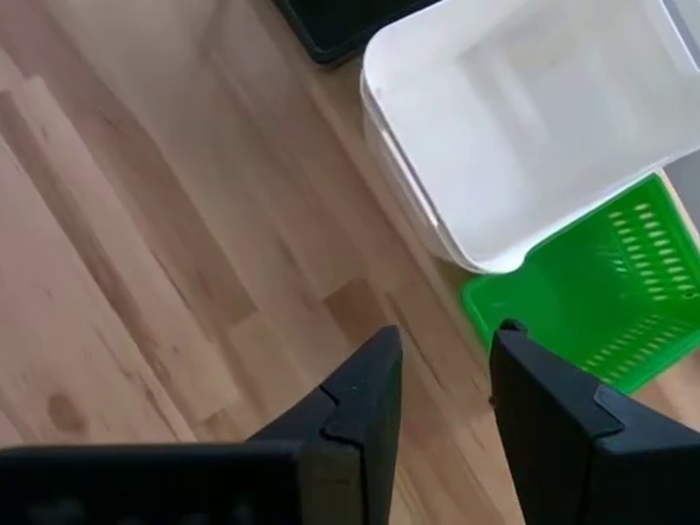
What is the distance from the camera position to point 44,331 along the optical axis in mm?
366

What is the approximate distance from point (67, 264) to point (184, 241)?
0.082m

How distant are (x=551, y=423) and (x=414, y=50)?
25.9cm

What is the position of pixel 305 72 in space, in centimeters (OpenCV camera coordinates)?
(-3.5, -15.4, 38.8)

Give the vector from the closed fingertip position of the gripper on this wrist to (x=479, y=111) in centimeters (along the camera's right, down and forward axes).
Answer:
(6.8, -12.5, 21.8)

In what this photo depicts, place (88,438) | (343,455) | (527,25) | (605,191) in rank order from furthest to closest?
(88,438)
(527,25)
(605,191)
(343,455)

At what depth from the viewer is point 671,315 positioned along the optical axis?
316 mm

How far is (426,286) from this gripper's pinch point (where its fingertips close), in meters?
0.281

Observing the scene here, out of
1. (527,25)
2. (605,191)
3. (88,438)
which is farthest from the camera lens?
(88,438)

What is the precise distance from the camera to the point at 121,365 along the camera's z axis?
1.207ft

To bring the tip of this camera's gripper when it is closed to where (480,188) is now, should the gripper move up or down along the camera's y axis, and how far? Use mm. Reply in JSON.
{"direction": "up", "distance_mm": 71}

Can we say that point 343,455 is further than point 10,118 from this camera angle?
No

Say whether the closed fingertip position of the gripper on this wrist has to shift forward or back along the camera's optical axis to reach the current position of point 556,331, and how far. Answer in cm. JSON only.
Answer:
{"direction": "forward", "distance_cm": 23.0}

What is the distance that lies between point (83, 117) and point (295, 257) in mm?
187

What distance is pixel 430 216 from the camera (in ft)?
0.821

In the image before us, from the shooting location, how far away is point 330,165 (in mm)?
386

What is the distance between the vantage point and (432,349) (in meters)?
0.382

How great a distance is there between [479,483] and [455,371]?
95 millimetres

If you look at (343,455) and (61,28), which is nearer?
(343,455)

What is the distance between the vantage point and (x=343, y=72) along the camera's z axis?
1.280 ft

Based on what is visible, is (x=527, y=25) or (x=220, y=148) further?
(x=220, y=148)

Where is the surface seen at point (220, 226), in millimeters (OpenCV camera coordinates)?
(-98, -27, 378)

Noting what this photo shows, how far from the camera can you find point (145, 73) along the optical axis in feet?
1.247

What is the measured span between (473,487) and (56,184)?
398mm

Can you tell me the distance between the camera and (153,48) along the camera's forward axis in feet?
1.252

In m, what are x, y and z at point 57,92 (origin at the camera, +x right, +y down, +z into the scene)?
(-0.215, -0.126, 0.375)

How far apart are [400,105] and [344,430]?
0.292 m
